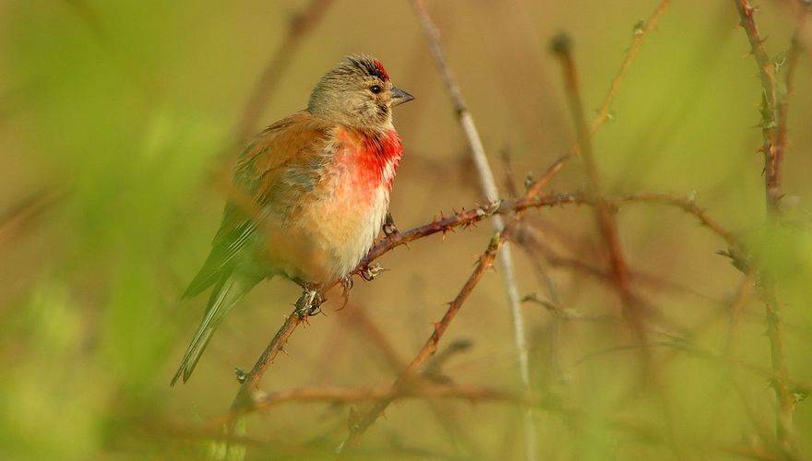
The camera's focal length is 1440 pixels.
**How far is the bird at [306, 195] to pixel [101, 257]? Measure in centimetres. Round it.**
Pixel [101, 257] lies at a distance from the bird at [306, 195] of about 28 cm.

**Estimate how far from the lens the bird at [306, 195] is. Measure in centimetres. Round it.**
The bird at [306, 195] lies at roughly 48 cm from the camera.

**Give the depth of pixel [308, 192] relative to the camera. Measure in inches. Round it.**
Measured from the camera, pixel [308, 192] is 19 in away.

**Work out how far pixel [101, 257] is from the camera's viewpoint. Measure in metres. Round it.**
The distance from the camera to pixel [101, 257] is 0.21 m.

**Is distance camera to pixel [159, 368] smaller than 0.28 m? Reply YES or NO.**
YES

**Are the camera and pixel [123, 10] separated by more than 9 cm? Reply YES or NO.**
YES

